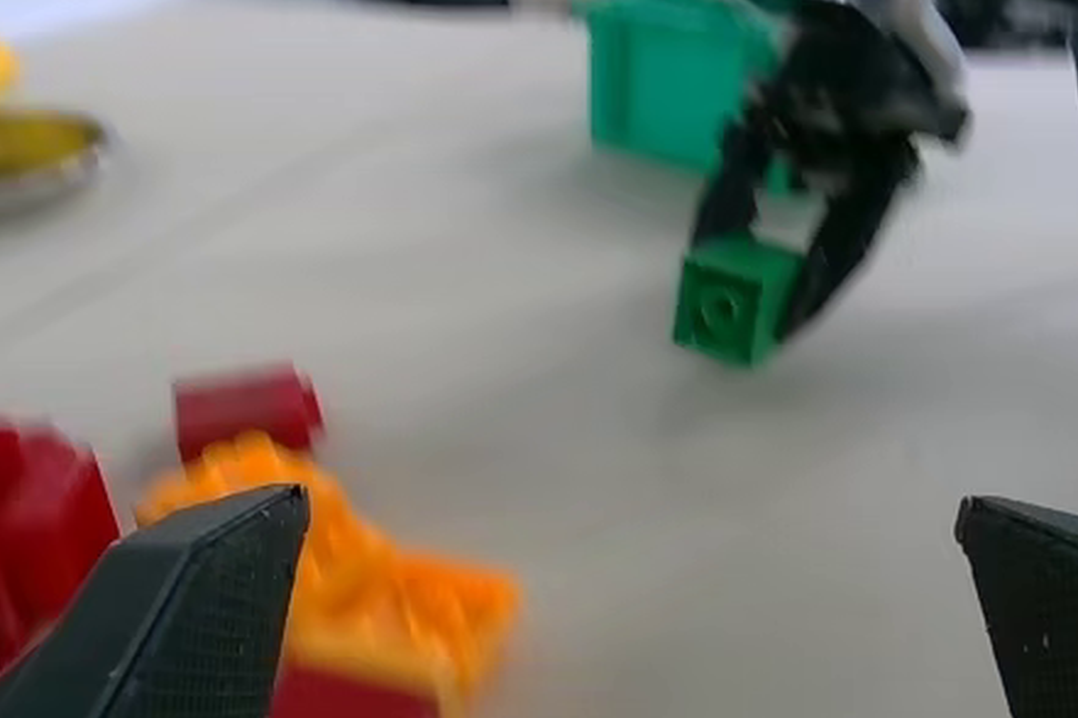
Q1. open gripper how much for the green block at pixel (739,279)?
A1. 3.6 cm

